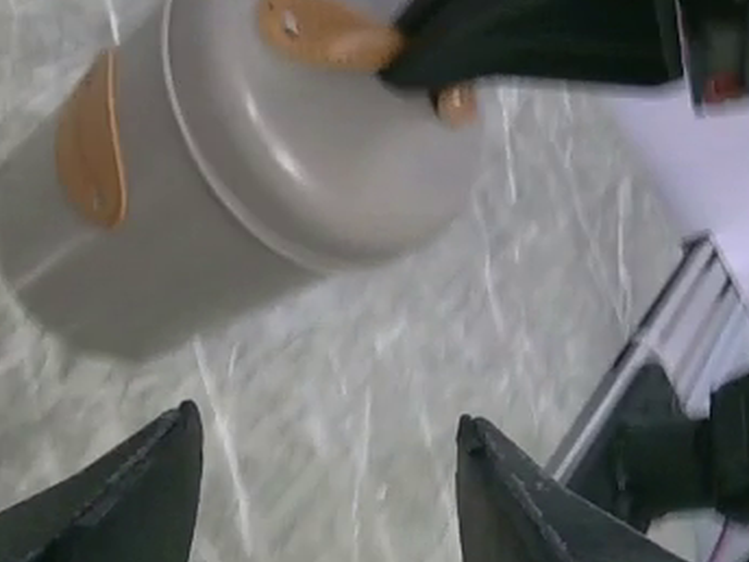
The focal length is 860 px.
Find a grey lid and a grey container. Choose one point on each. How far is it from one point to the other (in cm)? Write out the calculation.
Grey lid: pixel (336, 166), depth ~ 22.8 cm
Grey container: pixel (279, 173), depth ~ 22.1 cm
Difference across the image ~ 1.5 cm
Depth difference = 22.8 - 22.1 = 0.7 cm
Distance = sqrt(difference across the image**2 + depth difference**2) = sqrt(1.5**2 + 0.7**2) = 1.7 cm
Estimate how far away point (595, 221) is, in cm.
63.9
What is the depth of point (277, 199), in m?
0.224
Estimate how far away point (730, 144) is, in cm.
71.2
